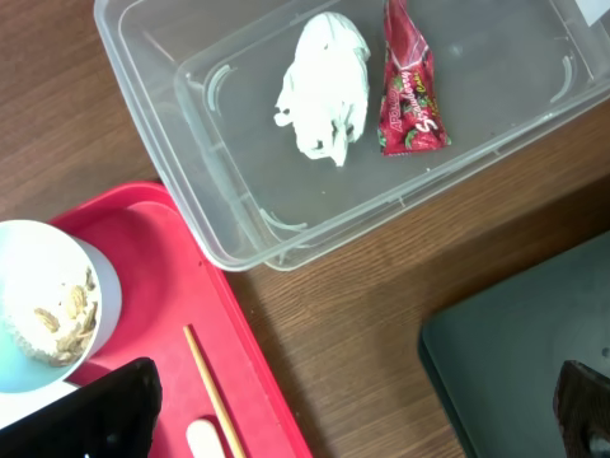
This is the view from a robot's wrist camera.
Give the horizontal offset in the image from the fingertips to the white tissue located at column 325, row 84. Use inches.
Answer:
left: 1.0
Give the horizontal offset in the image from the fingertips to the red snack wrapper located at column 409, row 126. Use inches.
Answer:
right: 1.5
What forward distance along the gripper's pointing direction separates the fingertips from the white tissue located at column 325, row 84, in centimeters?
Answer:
24.6
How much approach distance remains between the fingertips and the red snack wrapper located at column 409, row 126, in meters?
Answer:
0.243
